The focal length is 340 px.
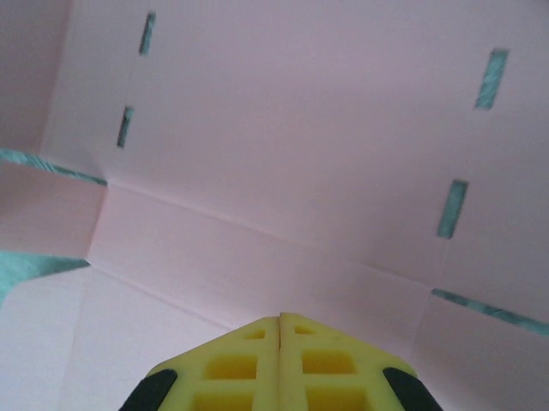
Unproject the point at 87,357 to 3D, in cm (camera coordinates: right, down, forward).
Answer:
(-9.3, 7.5, 16.4)

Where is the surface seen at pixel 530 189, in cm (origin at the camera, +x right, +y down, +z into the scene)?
(8.3, -0.5, 10.8)

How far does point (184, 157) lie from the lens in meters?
0.150

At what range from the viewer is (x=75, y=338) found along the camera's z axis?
0.167 m

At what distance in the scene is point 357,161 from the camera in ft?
0.412

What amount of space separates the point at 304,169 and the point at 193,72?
0.069m

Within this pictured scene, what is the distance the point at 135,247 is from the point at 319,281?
8.8 cm

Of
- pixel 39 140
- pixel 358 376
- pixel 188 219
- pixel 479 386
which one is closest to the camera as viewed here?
pixel 358 376

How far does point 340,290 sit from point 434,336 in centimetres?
3.5

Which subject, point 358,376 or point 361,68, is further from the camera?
point 361,68

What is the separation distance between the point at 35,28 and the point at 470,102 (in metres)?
0.218

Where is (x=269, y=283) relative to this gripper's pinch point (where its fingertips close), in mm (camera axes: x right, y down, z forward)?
(-3, -4, 42)

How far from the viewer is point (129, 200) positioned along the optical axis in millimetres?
159

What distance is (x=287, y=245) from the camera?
0.133 metres

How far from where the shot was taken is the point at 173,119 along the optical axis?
0.499 feet

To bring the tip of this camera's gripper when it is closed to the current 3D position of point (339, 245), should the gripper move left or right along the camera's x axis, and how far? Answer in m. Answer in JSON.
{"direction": "right", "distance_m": 0.023}

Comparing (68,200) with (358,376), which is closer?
(358,376)

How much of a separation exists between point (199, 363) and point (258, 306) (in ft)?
0.231

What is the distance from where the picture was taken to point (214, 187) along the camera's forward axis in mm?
144

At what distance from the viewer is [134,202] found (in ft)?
0.518

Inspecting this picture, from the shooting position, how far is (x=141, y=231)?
0.156m

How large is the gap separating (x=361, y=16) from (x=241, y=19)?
5.1 cm

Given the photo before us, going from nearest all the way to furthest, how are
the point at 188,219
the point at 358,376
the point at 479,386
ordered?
1. the point at 358,376
2. the point at 479,386
3. the point at 188,219

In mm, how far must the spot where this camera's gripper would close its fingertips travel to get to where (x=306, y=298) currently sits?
38

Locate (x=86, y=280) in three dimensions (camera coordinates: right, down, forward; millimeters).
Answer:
(-95, 37, 166)

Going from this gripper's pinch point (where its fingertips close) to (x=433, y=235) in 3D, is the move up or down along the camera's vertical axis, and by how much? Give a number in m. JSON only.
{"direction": "up", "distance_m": 0.025}
